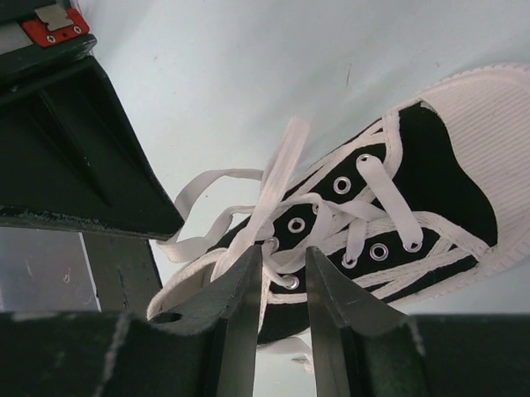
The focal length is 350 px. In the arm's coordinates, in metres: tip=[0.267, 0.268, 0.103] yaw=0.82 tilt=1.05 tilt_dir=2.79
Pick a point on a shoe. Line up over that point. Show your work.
Shoe: at (443, 194)
Going straight down, the gripper lands at: (294, 250)
Gap right in the image ~ 0.057 m
Gap up in the image ~ 0.025 m
Image right, in the arm's axes = (cos(yaw), sin(yaw)) = (cos(0.82), sin(0.82)) = (0.682, 0.731)
Image up, in the arm's axes = (-sin(yaw), cos(yaw)) = (-0.731, 0.682)
Move = gap right * image right + gap up * image up = 0.057 * (0.682, 0.731) + 0.025 * (-0.731, 0.682) = (0.021, 0.059) m
Target = tip + move = (0.267, 0.268) + (0.021, 0.059) = (0.288, 0.327) m
Distance to move = sqrt(0.021**2 + 0.059**2) = 0.063 m
Lined up already (within 0.02 m)? 0.063 >= 0.02, so no
